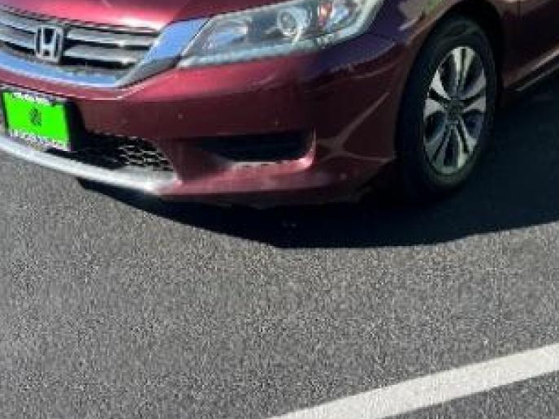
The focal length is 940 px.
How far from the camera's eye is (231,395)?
2671mm

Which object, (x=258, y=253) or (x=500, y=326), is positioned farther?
(x=258, y=253)

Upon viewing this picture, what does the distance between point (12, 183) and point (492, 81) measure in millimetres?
2080

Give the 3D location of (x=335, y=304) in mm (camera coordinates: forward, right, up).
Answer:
(3073, 182, -307)

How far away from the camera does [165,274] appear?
331cm

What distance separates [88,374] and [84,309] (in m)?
0.37

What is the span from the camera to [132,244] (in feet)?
11.6

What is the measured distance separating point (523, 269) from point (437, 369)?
0.67 metres

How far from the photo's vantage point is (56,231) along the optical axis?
3.67 meters

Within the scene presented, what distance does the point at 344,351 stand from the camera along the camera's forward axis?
2.83 meters

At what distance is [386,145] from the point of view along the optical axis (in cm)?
330

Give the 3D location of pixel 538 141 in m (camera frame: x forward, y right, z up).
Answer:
(4.32, 1.22, 0.32)

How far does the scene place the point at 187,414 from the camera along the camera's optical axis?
261 cm

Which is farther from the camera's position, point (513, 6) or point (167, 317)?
point (513, 6)

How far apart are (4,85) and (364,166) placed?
1.32m

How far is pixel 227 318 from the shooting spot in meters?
3.04

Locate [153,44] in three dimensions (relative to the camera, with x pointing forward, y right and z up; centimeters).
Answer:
(306, -41, 54)

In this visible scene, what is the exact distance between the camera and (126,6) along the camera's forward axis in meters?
3.12

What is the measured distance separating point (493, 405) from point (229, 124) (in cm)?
121

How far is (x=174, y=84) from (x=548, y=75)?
2.06m

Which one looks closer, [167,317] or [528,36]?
[167,317]
